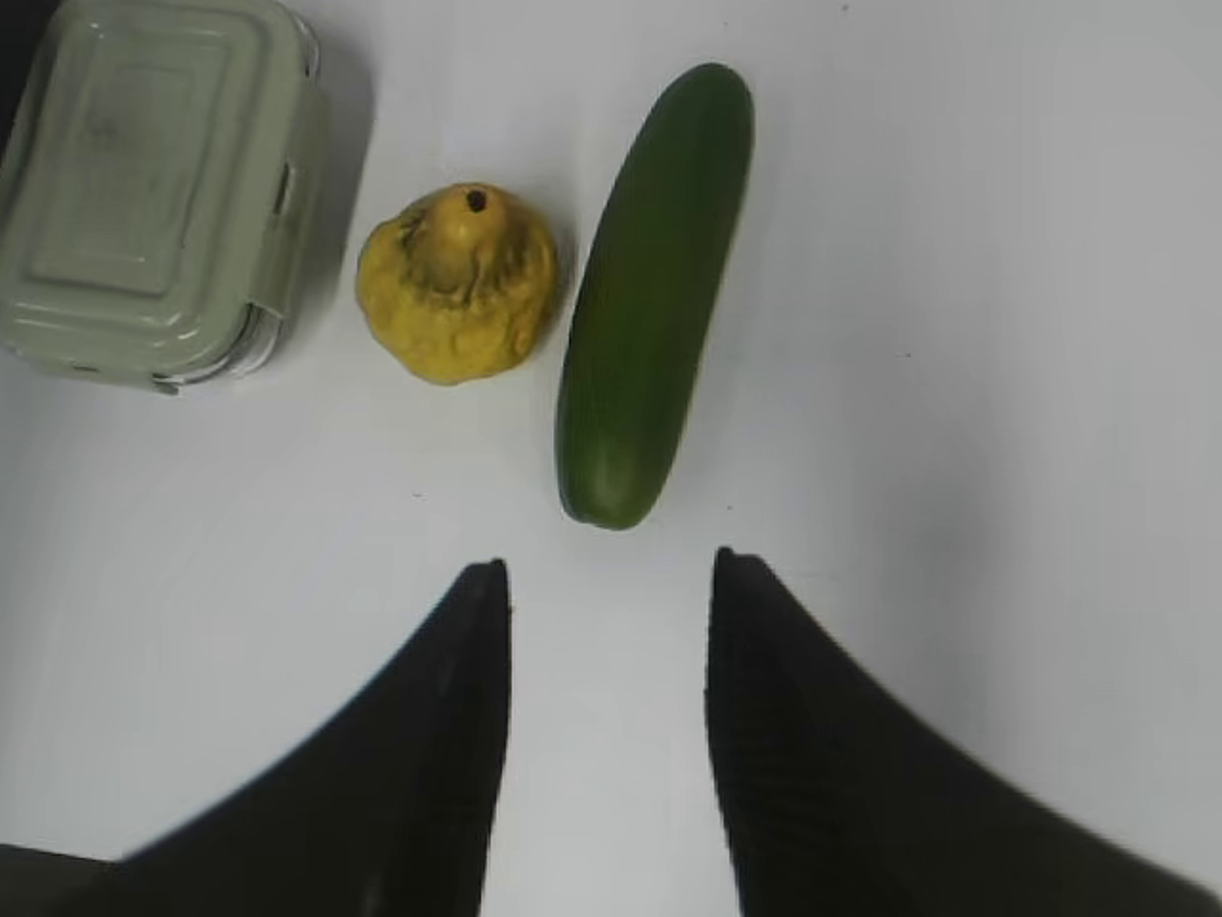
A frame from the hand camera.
The physical length of the cucumber at pixel 657,287 comes to roughly 17.2 cm.
The cucumber at pixel 657,287 has a width of 4.7 cm.
A string stretched from the pear at pixel 461,287 to the cucumber at pixel 657,287 would measure 6.7 cm.
In camera coordinates, the pear at pixel 461,287 has a depth of 29.5 cm.
